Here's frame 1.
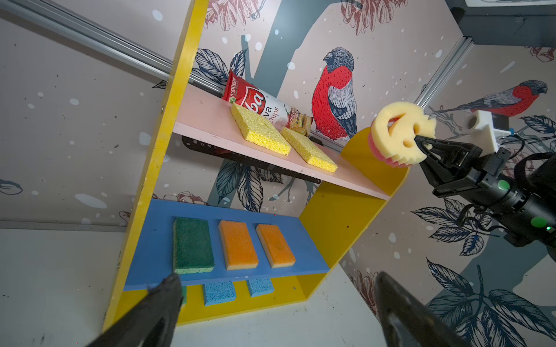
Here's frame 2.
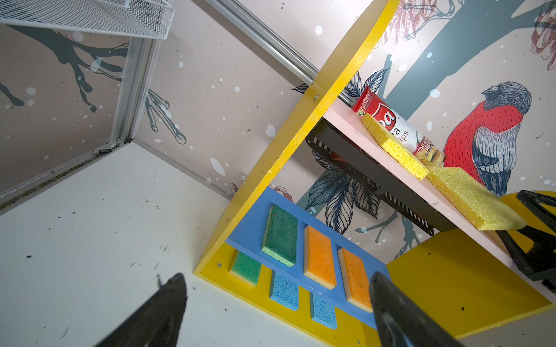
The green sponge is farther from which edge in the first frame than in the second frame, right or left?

right

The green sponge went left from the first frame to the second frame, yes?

no

